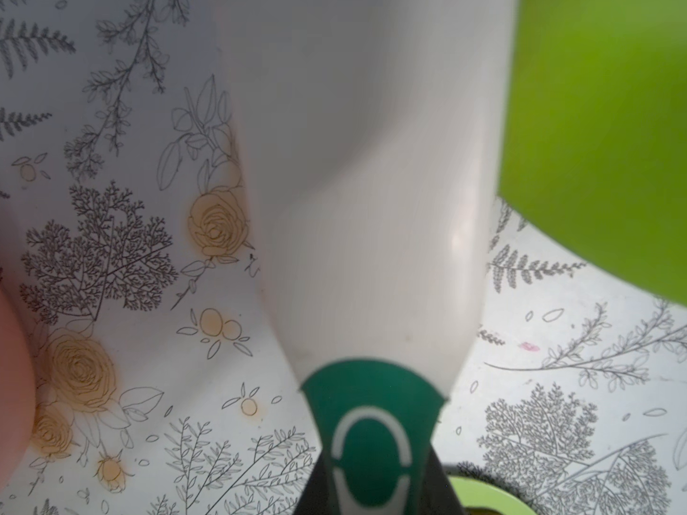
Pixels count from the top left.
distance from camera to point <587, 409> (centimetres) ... 13
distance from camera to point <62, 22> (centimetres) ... 14
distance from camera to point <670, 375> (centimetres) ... 12
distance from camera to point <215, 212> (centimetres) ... 14
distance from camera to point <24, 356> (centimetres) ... 16
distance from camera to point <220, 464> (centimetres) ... 17
